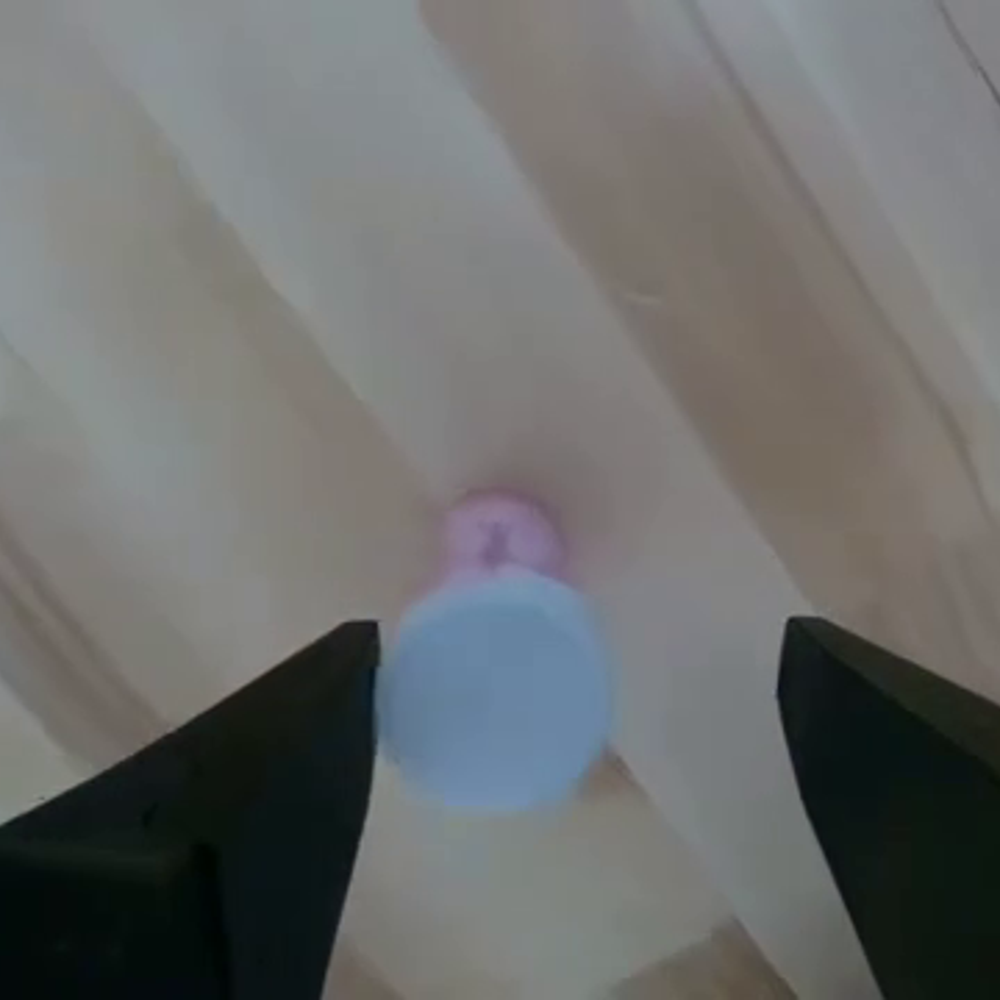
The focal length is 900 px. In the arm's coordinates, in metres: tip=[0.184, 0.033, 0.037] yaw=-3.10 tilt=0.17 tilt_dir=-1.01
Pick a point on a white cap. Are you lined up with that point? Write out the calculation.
White cap: pixel (490, 681)
Going straight down, the gripper lands at: (585, 660)
Offset right in the picture ≈ -0.011 m
Offset up in the picture ≈ 0.002 m
Picture right, in the arm's axes = (cos(yaw), sin(yaw)) = (cos(-3.10), sin(-3.10)) = (-0.999, -0.042)
Picture up, in the arm's axes = (-sin(yaw), cos(yaw)) = (0.042, -0.999)
Move = offset right × picture right + offset up × picture up = -0.011 × (-0.999, -0.042) + 0.002 × (0.042, -0.999) = (0.011, -0.002) m
Goal = tip + move = (0.184, 0.033) + (0.011, -0.002) = (0.195, 0.031) m
Length of the move = √(0.011² + (-0.002)²) = 0.011 m
Lined up (within 0.02 m)? 0.011 < 0.02, so yes
